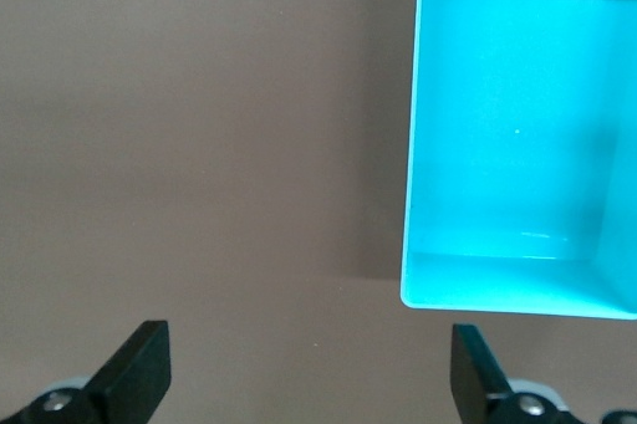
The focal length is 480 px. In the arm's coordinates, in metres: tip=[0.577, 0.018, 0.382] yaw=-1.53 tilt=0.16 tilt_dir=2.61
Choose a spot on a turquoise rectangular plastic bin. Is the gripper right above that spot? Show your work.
Turquoise rectangular plastic bin: at (557, 76)
Spot straight below the gripper: (363, 127)
Error right in the picture ≈ 0.205 m
Error up in the picture ≈ 0.057 m
Picture right, in the arm's axes = (cos(yaw), sin(yaw)) = (cos(-1.53), sin(-1.53)) = (0.041, -0.999)
Picture up, in the arm's axes = (-sin(yaw), cos(yaw)) = (0.999, 0.041)
Move = error right × picture right + error up × picture up = 0.205 × (0.041, -0.999) + 0.057 × (0.999, 0.041) = (0.065, -0.202) m
Target = tip + move = (0.577, 0.018) + (0.065, -0.202) = (0.642, -0.184) m
Distance to move = √(0.065² + (-0.202)²) = 0.212 m
Lined up (within 0.02 m)? 0.212 ≥ 0.02, so no
